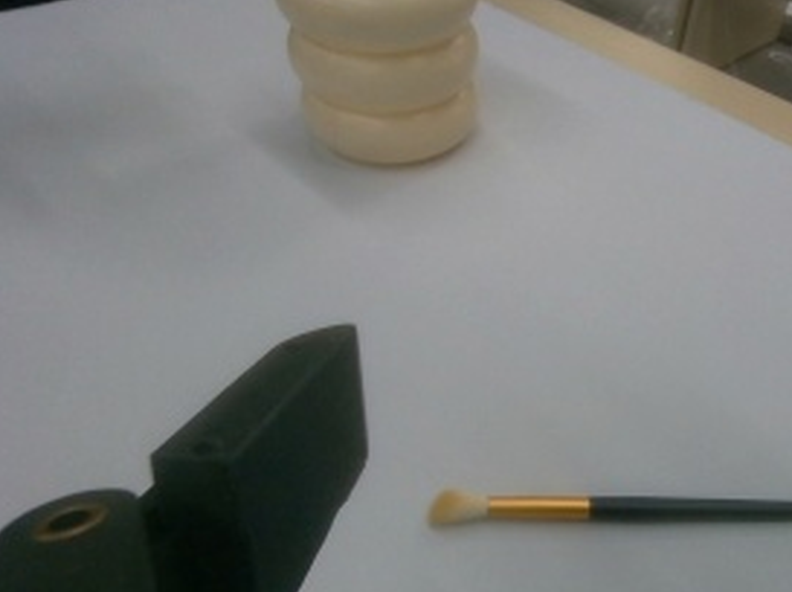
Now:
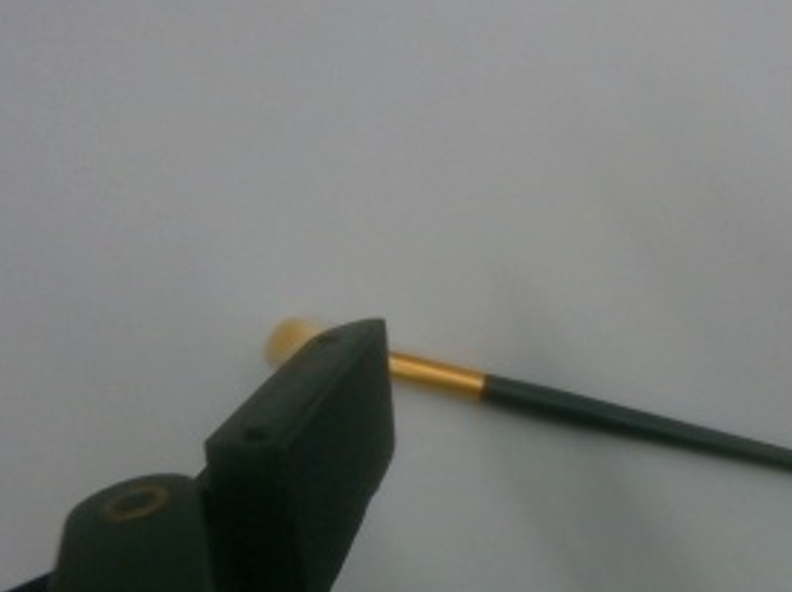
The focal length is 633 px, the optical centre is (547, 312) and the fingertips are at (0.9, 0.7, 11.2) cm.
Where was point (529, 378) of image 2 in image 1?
[621, 493]
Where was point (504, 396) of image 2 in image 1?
[606, 510]
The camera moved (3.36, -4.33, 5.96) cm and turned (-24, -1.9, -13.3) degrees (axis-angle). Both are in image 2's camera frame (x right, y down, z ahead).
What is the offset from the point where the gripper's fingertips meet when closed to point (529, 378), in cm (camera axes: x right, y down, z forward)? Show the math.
In image 1: (621, 493)
Lens distortion: small
Without the rotation = (621, 493) rotated by (24, 1.9, 13.3) degrees = (628, 239)
Parallax in y = 239 - 378 = -139 px
Pixels from centre = 239 - 312 = -73 px
Depth = (focal length × move down - pixels from centre × move ahead) / parallax = (633 × (-4.33) - (-73) × 5.96) / (-139) = (-2740.89 - (-435.08)) / (-139) = -2305.81 / (-139) = 16.6 cm
Right of the camera = (x - centre x) × depth / focal length = (529 - 547) × 16.6 / 633 = -0.5 cm
Down from the camera = (y - centre y) × depth / focal length = (378 - 312) × 16.6 / 633 = 1.7 cm
From the fingertips = (right, down, depth) - fingertips = (-0.5, 1.7, 16.6) - (0.9, 0.7, 11.2) = (-1.4, 1.0, 5.4) cm
Between the fingers? no
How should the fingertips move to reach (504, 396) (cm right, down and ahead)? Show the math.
In image 1: (606, 510)
Lens distortion: small
Without the rotation = (606, 510) rotated by (24, 1.9, 13.3) degrees = (609, 251)
Parallax in y = 251 - 396 = -145 px
Pixels from centre = 251 - 312 = -61 px
Depth = (focal length × move down - pixels from centre × move ahead) / parallax = (633 × (-4.33) - (-61) × 5.96) / (-145) = (-2740.89 - (-363.56)) / (-145) = -2377.33 / (-145) = 16.4 cm
Right of the camera = (x - centre x) × depth / focal length = (504 - 547) × 16.4 / 633 = -1.1 cm
Down from the camera = (y - centre y) × depth / focal length = (396 - 312) × 16.4 / 633 = 2.2 cm
From the fingertips = (right, down, depth) - fingertips = (-1.1, 2.2, 16.4) - (0.9, 0.7, 11.2) = (-2.0, 1.5, 5.2) cm
Between the fingers? no
